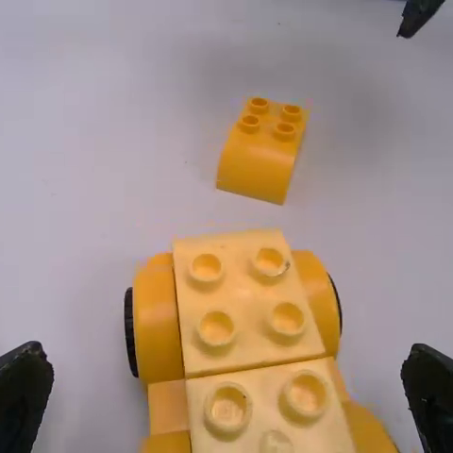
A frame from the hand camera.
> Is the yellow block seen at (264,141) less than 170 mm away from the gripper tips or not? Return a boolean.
True
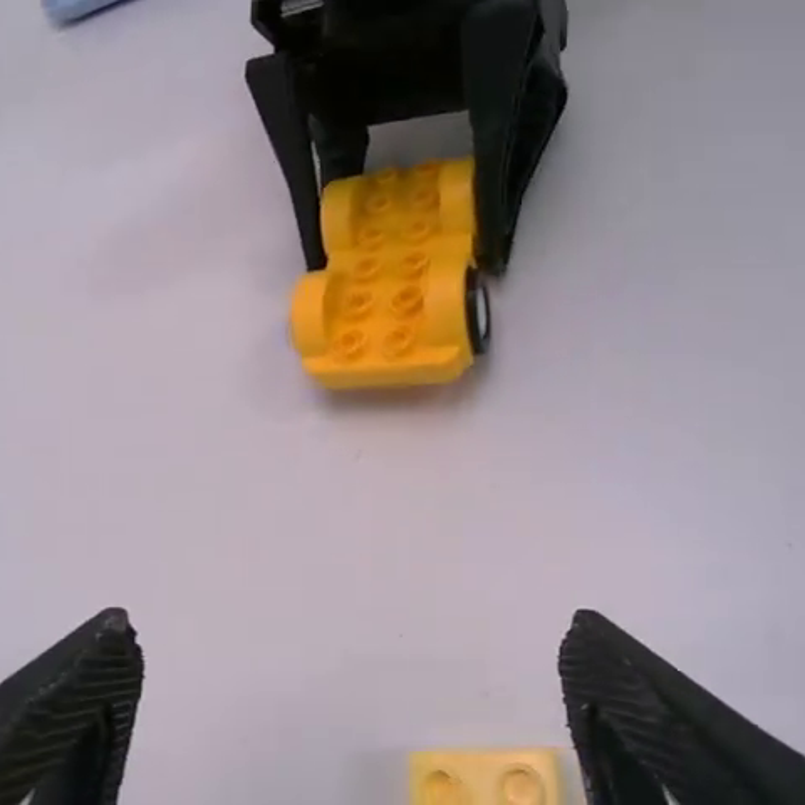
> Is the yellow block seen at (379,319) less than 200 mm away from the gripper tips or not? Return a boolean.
True
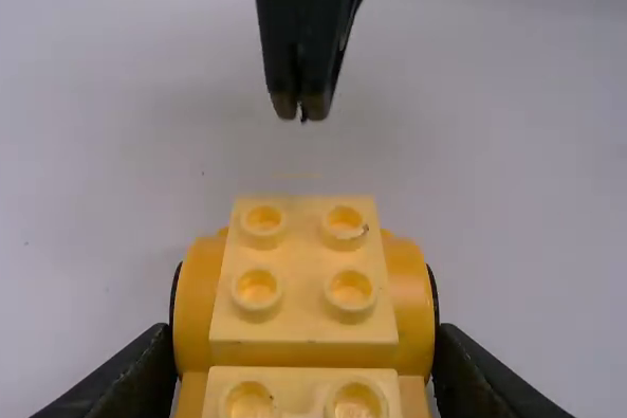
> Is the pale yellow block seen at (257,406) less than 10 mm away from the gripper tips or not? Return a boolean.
False
